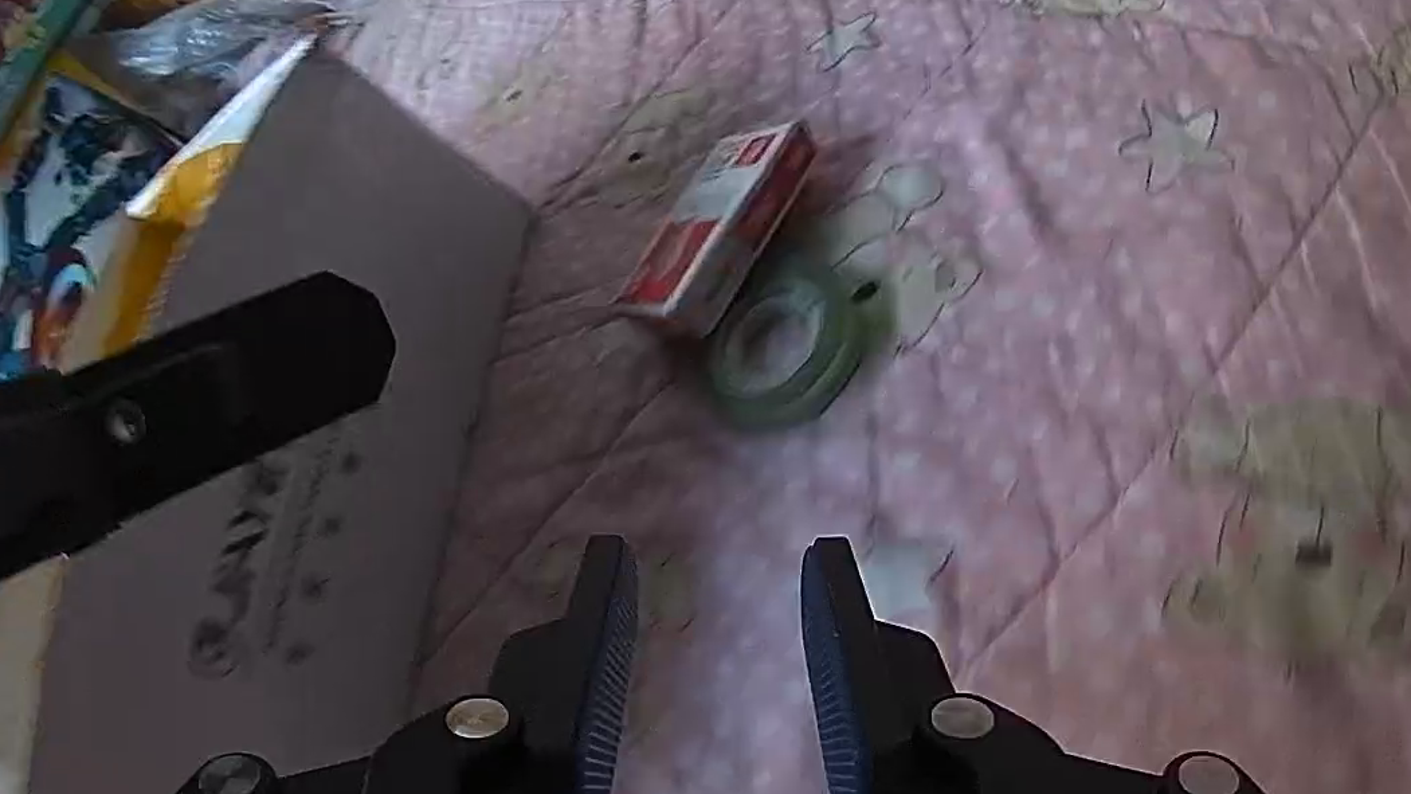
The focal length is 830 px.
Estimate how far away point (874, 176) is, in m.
0.233
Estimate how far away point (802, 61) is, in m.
0.277
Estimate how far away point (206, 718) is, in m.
0.182
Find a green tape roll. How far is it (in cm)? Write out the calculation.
Pixel: (792, 336)
Opposite edges: (737, 422), (836, 274)
Apparent size = sqrt((836 - 737)**2 + (422 - 274)**2) = 178 px
True size ~ 4.7 cm
Distance from the camera = focal length * true size / apparent size = 830 * 4.7 / 178 = 21.9 cm
